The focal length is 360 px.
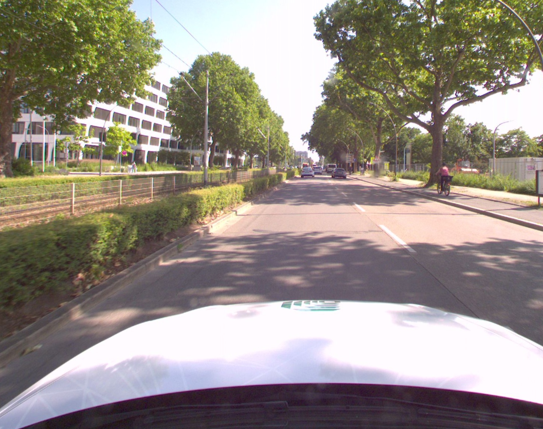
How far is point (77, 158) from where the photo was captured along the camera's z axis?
213 feet

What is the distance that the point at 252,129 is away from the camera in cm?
7554

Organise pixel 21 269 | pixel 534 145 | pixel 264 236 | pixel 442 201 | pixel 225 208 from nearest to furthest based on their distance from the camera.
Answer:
pixel 21 269 < pixel 264 236 < pixel 225 208 < pixel 442 201 < pixel 534 145

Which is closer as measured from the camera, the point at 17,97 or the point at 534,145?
the point at 17,97

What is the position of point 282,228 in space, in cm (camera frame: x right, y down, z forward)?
(33, 33, 936)

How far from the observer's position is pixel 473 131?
70017 mm

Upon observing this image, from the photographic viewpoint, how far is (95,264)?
16.7 ft

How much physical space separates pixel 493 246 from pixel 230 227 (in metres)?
6.16

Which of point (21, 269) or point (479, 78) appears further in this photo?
point (479, 78)

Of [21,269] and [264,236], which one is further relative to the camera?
[264,236]

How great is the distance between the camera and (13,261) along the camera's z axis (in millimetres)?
3624

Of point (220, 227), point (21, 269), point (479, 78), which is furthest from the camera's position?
point (479, 78)

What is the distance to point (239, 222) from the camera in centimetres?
1072

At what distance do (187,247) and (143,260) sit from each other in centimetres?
145

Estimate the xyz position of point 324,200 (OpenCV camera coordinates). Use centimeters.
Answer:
(251, -67, 1676)

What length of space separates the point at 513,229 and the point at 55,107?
3525cm

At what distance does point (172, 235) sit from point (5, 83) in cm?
2658

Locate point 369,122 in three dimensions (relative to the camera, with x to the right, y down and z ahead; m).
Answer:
(13.32, -12.10, 46.51)

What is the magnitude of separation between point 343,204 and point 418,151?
68697mm

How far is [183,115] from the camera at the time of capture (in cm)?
6783

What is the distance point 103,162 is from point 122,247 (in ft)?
204

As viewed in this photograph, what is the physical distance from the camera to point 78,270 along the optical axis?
4.53 meters

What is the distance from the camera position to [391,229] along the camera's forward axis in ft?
29.2
